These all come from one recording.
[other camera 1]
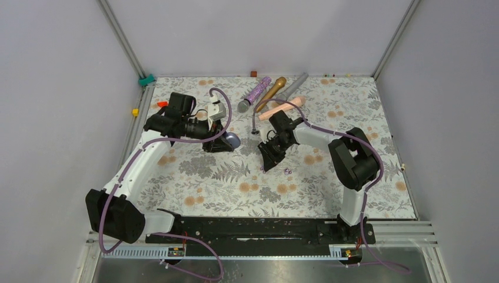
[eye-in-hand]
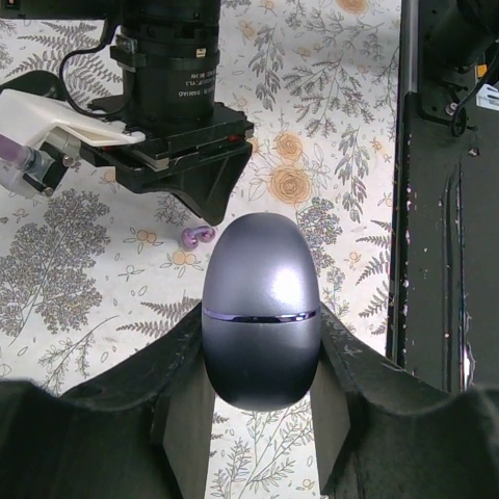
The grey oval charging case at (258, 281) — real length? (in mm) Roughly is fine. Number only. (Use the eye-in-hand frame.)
46
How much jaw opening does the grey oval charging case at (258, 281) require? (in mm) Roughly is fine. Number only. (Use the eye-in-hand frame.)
27
